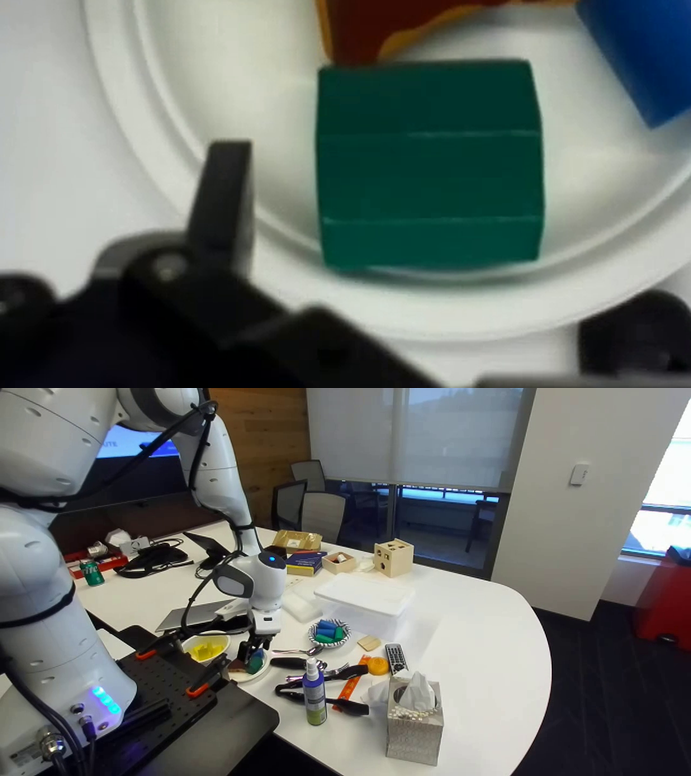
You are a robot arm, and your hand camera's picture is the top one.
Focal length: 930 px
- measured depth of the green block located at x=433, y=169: 16.5 centimetres
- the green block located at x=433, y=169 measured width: 4.0 centimetres
